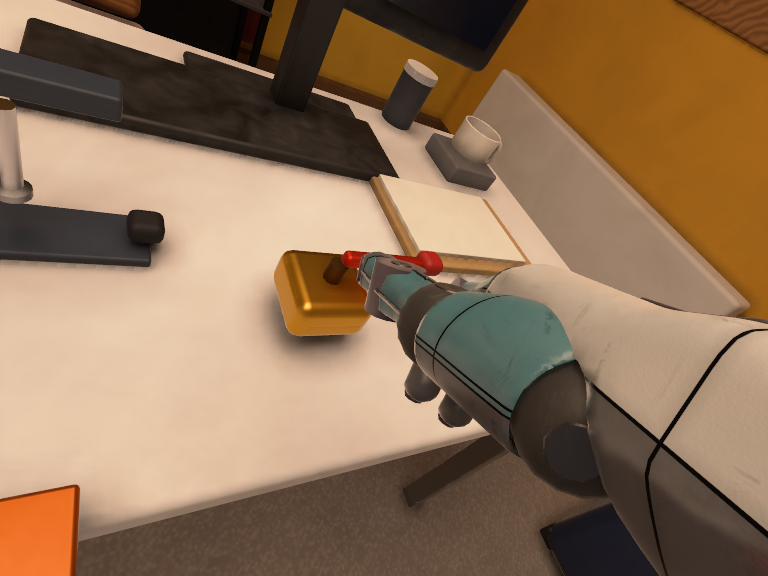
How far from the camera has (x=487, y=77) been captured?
2.685 meters

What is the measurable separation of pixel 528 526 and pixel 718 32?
2.044 metres

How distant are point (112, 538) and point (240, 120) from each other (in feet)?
2.689

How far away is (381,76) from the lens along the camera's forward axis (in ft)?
8.613

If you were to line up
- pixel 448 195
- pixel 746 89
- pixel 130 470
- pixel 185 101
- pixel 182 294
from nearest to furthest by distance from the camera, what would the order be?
pixel 130 470 < pixel 182 294 < pixel 185 101 < pixel 448 195 < pixel 746 89

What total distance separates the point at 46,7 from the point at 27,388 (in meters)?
0.583

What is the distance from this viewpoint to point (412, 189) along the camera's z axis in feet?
2.251

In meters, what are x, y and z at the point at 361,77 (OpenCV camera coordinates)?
(-0.141, -1.320, 2.584)

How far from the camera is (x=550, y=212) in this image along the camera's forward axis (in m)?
2.092

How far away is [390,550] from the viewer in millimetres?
1028

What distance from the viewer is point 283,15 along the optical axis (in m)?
2.167

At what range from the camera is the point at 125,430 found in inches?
11.36

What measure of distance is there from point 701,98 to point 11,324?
2.292 metres

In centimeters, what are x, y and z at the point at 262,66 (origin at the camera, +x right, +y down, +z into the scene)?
(-66.7, -121.6, 226.3)

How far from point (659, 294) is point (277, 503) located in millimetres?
1617

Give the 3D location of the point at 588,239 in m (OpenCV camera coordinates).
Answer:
(0.956, -0.227, 1.927)

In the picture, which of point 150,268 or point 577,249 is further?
point 577,249

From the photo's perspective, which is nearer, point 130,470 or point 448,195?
point 130,470

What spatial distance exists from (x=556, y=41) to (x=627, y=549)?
2401mm

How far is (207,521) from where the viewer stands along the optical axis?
88.8cm

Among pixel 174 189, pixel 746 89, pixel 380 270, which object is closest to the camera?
pixel 380 270

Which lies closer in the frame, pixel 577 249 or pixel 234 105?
pixel 234 105

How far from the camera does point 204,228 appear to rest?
444 millimetres
